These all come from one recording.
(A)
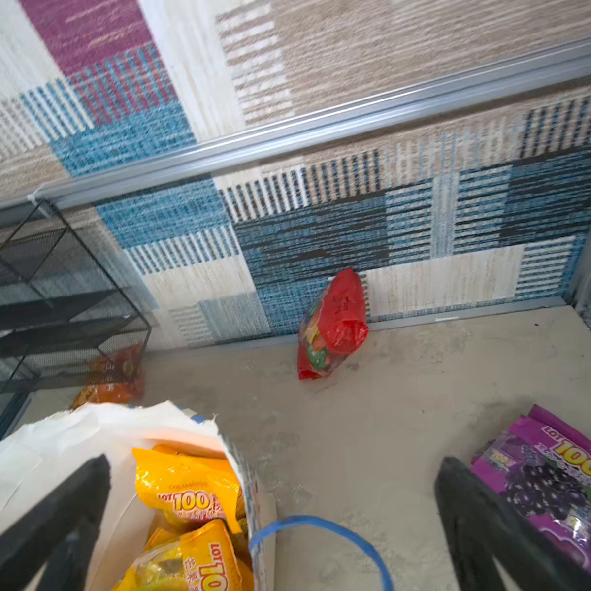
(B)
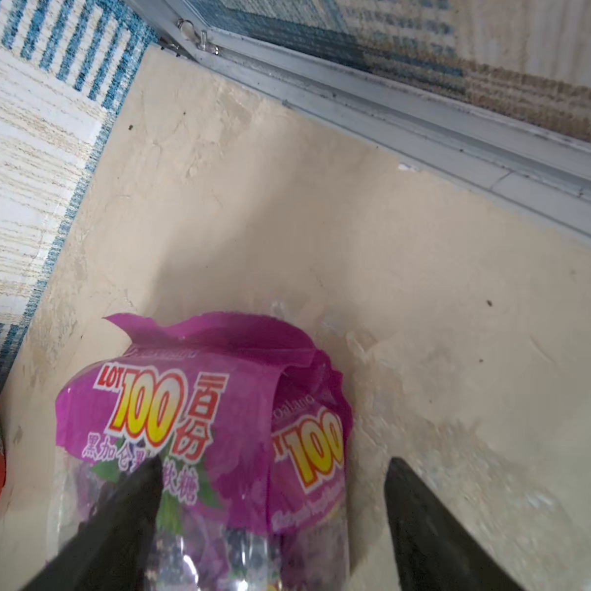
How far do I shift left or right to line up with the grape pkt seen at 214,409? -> 0.019 metres to the left
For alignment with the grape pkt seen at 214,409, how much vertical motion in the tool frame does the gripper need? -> 0.003 metres up
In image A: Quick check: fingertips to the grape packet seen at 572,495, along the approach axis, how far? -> 0.155 metres
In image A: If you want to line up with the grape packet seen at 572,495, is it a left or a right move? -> right
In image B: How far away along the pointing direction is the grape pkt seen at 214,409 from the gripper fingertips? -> 0.023 metres
